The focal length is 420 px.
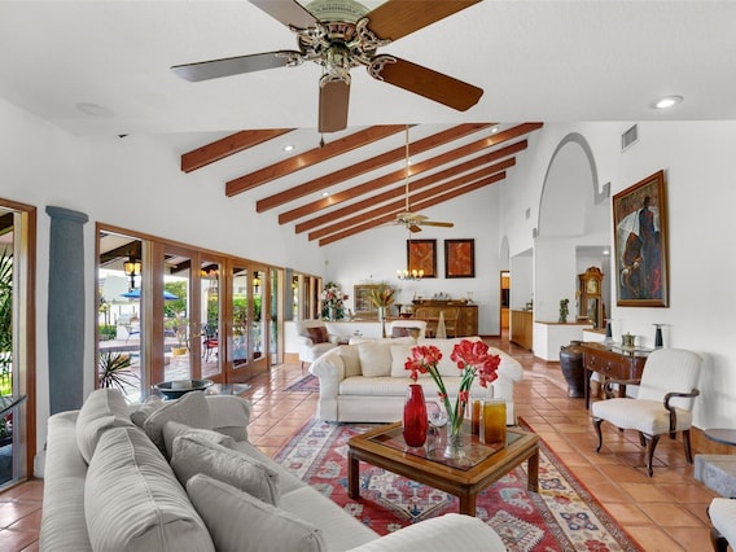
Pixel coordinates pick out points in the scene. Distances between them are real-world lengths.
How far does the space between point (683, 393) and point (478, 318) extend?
8.96 metres

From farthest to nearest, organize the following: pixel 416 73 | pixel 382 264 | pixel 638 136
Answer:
pixel 382 264
pixel 638 136
pixel 416 73

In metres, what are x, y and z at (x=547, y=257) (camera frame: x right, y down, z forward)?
(3.33, -0.35, 7.75)

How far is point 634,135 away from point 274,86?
3782 millimetres

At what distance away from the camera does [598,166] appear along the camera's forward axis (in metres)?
5.30

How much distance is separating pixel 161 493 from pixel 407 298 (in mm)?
11482

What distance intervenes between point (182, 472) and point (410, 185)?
28.6ft

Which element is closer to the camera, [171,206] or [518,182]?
[171,206]

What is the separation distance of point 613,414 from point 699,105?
2.27 metres

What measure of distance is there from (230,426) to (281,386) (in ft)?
11.5

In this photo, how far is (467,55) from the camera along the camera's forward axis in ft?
7.34

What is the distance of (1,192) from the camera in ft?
9.18

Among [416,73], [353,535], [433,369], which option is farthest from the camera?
[433,369]

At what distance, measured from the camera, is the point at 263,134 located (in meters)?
4.70

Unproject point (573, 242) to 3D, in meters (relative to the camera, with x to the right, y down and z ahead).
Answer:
(3.79, -0.61, 7.68)

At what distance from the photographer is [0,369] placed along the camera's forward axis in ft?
9.70

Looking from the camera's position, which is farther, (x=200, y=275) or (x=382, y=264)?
(x=382, y=264)

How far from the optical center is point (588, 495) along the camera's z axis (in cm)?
264

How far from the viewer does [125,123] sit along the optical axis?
3158 millimetres

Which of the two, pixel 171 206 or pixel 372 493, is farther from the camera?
pixel 171 206

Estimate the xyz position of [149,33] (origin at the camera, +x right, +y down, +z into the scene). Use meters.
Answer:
(-1.04, -1.16, 2.06)

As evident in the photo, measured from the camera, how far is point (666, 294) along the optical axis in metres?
3.85

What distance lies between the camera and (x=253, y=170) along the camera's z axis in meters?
6.01
